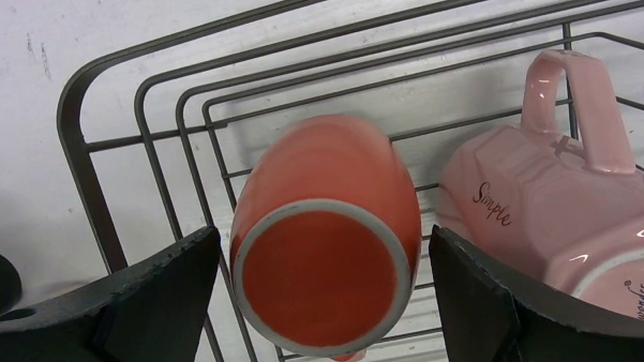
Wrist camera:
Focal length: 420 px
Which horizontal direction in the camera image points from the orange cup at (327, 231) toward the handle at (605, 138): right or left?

right

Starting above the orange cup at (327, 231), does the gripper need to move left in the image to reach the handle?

no

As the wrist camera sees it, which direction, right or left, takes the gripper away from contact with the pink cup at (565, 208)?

left

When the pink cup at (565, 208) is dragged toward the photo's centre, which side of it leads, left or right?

left

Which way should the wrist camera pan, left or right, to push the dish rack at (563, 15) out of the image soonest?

left

